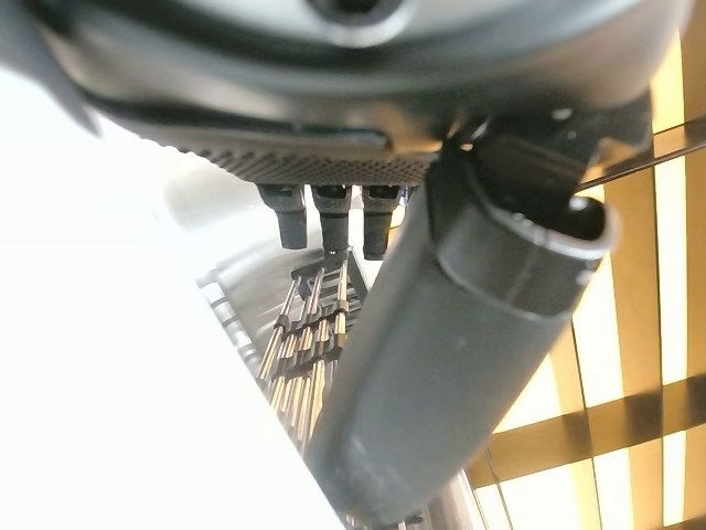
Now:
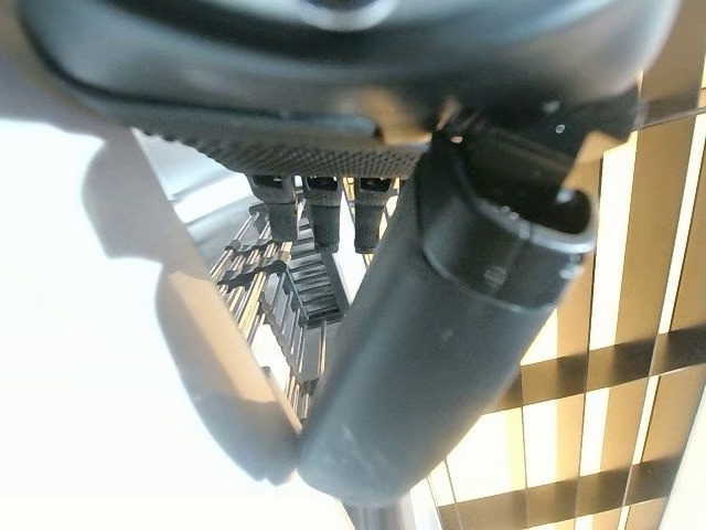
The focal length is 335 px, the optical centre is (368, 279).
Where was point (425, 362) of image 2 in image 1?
moved
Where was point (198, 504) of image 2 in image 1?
out of view
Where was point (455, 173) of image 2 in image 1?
on the gripper
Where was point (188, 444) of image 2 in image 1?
out of view
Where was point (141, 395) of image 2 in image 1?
out of view
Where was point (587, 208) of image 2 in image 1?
on the gripper
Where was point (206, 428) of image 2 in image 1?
out of view
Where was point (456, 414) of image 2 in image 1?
on the gripper
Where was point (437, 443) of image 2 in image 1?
on the gripper
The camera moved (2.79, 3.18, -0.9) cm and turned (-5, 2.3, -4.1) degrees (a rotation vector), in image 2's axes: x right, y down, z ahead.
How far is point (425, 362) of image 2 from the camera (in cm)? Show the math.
Same point in image 1: it moved, so can't triangulate
Estimated depth ≈ 6.3 cm
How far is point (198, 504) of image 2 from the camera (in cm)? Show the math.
Same point in image 1: out of view, so can't triangulate
Estimated depth ≈ 8.3 cm
